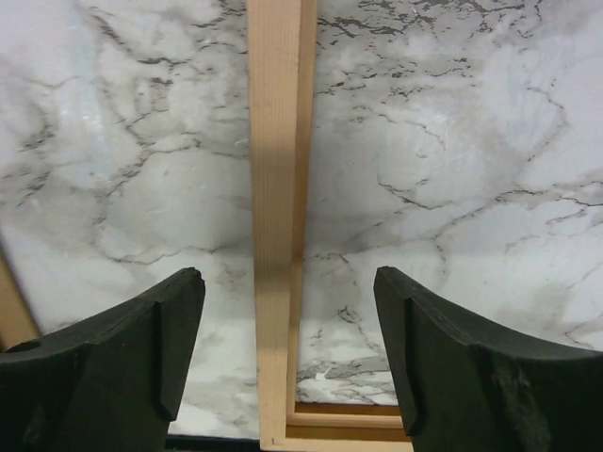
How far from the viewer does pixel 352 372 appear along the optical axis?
210 mm

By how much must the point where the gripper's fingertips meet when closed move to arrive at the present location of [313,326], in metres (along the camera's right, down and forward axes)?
(0.011, 0.031, 0.041)

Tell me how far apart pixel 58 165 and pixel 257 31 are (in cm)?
9.8

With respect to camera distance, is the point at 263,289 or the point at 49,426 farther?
the point at 263,289

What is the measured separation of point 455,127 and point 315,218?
64 millimetres

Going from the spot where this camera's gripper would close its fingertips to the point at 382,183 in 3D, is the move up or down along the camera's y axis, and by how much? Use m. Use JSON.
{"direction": "up", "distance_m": 0.037}

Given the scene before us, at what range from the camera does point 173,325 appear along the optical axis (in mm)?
115

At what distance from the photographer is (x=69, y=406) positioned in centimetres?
6.4

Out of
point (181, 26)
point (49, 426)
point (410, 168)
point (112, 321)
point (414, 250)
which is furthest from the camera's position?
point (414, 250)

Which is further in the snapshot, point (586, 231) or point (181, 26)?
point (586, 231)

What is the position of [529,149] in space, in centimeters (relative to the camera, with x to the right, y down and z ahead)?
(8.6, -3.0, 13.9)

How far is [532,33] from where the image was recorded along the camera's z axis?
0.388 feet

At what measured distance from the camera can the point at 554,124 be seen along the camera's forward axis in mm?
134

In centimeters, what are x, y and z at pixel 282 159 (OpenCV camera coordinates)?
(-0.7, -2.2, 12.1)

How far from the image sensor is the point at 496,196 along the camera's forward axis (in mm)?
150

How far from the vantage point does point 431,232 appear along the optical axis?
0.522 feet

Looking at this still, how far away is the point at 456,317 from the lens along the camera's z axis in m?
0.090

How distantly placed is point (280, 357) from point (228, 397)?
0.075 meters

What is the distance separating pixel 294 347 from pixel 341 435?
0.071 m

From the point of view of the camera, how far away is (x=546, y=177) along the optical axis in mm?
145

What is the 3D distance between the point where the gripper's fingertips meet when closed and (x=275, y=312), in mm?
20

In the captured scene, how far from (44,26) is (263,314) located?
12.8cm

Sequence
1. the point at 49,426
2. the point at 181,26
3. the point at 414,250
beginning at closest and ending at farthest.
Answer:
the point at 49,426
the point at 181,26
the point at 414,250

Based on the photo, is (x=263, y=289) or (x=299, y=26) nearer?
(x=299, y=26)

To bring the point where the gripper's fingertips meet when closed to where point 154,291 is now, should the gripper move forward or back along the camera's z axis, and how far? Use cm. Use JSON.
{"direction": "back", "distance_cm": 3.4}

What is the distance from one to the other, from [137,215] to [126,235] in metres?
0.013

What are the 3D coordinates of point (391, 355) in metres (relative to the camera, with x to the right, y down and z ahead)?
(0.031, 0.045, 0.130)
